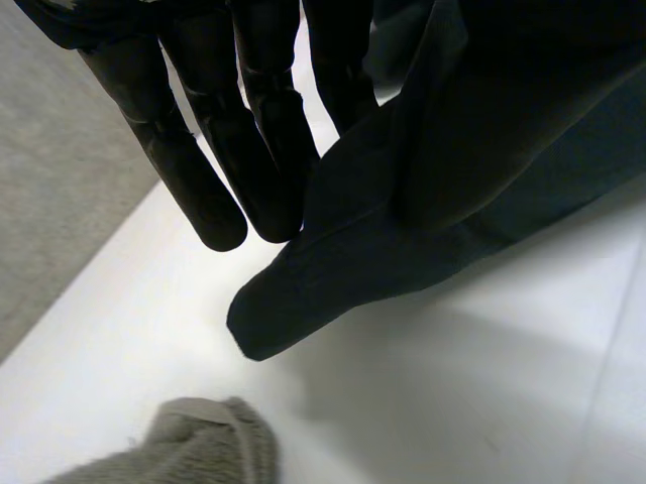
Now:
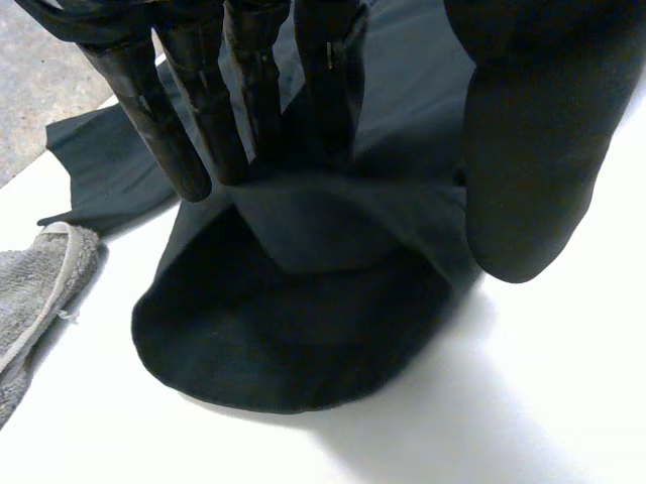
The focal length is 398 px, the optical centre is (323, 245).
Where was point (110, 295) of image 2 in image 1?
out of view
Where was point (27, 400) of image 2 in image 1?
out of view
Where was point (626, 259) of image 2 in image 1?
out of view
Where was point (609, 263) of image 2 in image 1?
out of view
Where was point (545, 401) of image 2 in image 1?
out of view
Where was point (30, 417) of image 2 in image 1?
out of view
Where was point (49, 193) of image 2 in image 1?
[114, 316]
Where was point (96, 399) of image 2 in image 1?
out of view
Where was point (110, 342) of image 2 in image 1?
out of view
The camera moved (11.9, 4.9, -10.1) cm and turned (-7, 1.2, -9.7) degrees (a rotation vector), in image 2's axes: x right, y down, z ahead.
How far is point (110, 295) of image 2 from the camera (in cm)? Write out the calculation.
Same point in image 1: out of view, so can't triangulate
Depth by eye ≈ 25.2 cm
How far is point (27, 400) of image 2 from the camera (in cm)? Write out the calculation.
Same point in image 1: out of view, so can't triangulate
Depth by eye ≈ 22.2 cm
